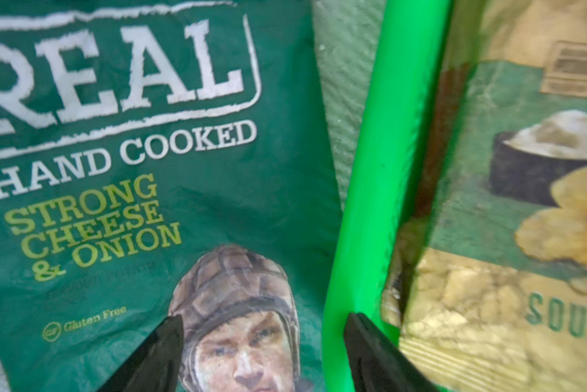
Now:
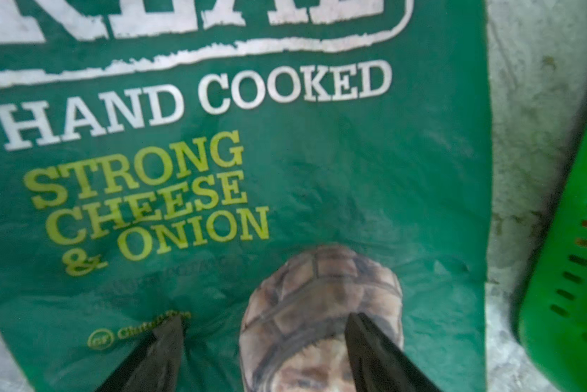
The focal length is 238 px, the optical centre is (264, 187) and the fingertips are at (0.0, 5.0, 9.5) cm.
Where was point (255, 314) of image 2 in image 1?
[178, 303]
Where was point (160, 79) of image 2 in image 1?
[94, 145]
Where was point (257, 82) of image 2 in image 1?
[162, 141]
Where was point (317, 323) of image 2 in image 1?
[229, 306]
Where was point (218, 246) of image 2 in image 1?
[146, 253]
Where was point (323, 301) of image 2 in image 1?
[231, 289]
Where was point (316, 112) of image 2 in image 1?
[206, 157]
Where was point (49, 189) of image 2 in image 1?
[22, 222]
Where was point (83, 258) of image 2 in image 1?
[47, 267]
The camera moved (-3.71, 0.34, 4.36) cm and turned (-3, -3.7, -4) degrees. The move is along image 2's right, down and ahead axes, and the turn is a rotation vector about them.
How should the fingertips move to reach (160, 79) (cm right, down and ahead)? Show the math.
Same point in image 1: (94, 145)
Lens distortion: small, but non-square pixels can throw off triangulation
Depth ≈ 7.8 cm
Right of the camera ≈ -3.4 cm
Down from the camera ≈ -3.3 cm
Offset = (right, down, depth) - fingertips = (-3.4, -3.3, 7.8) - (0.0, 5.0, 9.5) = (-3.4, -8.3, -1.7) cm
Between the fingers? no
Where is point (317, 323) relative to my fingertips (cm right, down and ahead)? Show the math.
Same point in image 1: (229, 306)
Lens distortion: small
Corrected for the turn = (229, 306) rotated by (3, 3.7, 4) degrees = (238, 288)
Shift in x = 238 - 317 = -79 px
Pixels from centre = 238 - 264 = -26 px
Depth = (focal length · move right - pixels from centre · move ahead) / shift = (238 · (-3.71) - (-26) · 4.36) / (-79) = (-882.98 - (-113.36)) / (-79) = -769.62 / (-79) = 9.7 cm
Right of the camera ≈ 2.2 cm
Down from the camera ≈ 5.2 cm
Offset = (right, down, depth) - fingertips = (2.2, 5.2, 9.7) - (0.0, 5.0, 9.5) = (2.2, 0.2, 0.2) cm
Between the fingers? maybe
